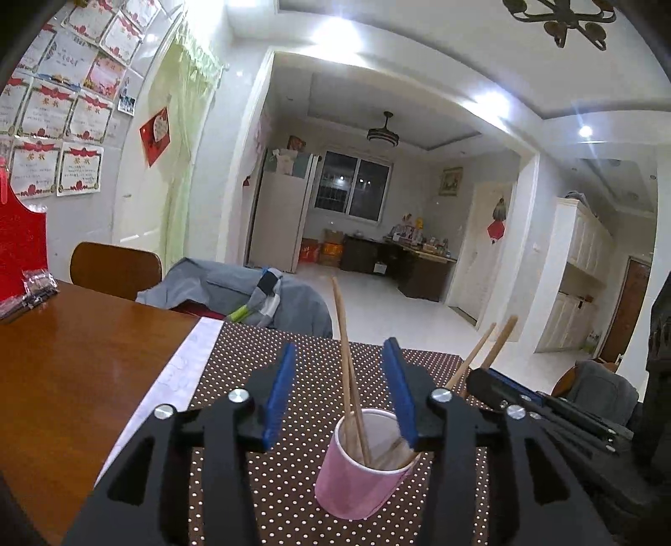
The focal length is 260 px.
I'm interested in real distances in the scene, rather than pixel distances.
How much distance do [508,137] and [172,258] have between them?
3.745 metres

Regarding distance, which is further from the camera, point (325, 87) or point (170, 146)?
point (325, 87)

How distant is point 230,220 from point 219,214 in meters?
0.130

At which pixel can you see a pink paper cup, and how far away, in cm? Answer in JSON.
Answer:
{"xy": [360, 473], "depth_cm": 16.3}

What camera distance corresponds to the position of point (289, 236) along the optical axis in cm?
366.9

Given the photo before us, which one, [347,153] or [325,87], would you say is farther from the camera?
[347,153]

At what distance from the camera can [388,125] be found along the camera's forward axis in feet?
12.098

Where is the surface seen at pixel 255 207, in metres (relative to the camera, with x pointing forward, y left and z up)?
(3.461, 1.181, 1.041)

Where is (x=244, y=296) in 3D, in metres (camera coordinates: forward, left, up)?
(0.659, 0.249, -0.042)

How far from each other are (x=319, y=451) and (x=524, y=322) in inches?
141.18

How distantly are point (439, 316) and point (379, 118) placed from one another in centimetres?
313.9

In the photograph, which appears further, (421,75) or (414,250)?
(414,250)

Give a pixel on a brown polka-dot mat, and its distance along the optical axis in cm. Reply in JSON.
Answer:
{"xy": [293, 482], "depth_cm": 22.4}

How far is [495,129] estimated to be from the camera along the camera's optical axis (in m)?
2.166

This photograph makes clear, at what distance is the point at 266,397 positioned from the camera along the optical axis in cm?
7.4

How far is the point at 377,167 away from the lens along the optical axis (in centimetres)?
444.4

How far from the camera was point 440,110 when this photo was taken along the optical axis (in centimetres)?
229.6

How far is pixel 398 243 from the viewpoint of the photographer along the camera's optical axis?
4251 mm

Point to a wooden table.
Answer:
[84,357]

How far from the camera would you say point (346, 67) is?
6.255ft
